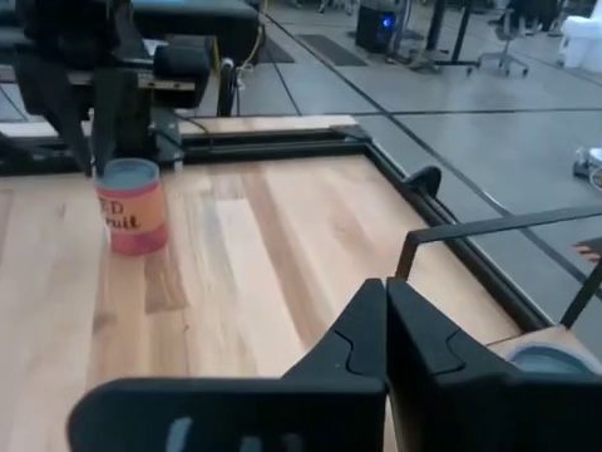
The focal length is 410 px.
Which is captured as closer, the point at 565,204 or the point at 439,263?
the point at 439,263

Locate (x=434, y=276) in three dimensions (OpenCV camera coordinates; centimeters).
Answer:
(15.6, 5.9, 46.2)

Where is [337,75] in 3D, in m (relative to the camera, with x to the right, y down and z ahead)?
(0.383, -1.512, 4.106)

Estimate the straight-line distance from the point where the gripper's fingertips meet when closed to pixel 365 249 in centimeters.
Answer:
39.3

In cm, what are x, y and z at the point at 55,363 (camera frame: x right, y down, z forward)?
(-19.8, 11.2, 34.9)

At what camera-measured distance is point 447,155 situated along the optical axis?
2.791 metres

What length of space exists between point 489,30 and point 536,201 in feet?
13.486

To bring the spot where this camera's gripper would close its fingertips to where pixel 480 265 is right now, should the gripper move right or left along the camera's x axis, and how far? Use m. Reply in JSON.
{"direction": "right", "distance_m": 0.191}

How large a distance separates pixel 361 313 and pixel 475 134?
3.448 metres

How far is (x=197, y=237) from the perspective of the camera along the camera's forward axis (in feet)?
1.619

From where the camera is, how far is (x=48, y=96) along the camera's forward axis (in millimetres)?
310

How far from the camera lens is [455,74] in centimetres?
459.0

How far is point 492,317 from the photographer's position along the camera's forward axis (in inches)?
16.24

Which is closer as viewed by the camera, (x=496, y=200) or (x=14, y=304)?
(x=14, y=304)

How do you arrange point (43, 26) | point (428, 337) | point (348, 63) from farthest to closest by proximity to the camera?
point (348, 63)
point (43, 26)
point (428, 337)

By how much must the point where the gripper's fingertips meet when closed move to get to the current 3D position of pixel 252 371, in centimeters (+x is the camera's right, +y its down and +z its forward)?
(-6.2, 10.4, 24.3)

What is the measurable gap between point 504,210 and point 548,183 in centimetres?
62.6

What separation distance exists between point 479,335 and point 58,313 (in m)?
0.400

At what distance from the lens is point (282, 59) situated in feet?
14.349

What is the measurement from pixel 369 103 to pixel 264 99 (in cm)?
91.1

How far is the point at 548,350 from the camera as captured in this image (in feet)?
0.720

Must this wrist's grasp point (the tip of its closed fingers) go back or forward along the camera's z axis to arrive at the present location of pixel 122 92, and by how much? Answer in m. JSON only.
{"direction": "forward", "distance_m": 0.212}

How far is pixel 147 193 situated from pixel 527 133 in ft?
11.778

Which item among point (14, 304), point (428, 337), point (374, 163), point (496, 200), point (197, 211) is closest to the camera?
point (428, 337)

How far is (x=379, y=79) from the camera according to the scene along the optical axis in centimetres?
411.0

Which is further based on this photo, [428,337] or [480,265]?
[480,265]

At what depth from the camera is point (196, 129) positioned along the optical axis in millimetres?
698
